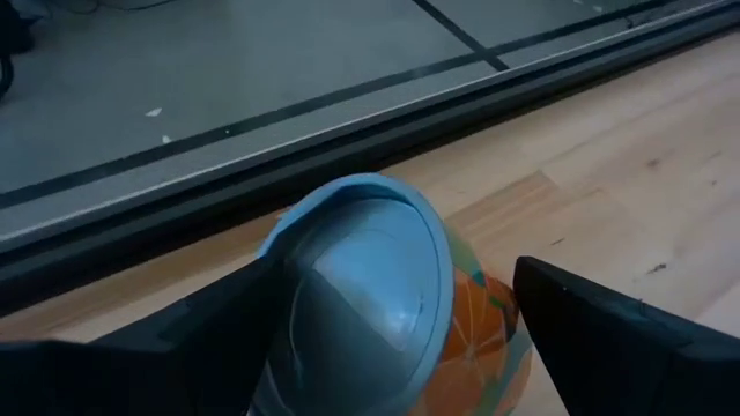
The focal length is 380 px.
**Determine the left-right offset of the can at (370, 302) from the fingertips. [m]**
0.011 to the left

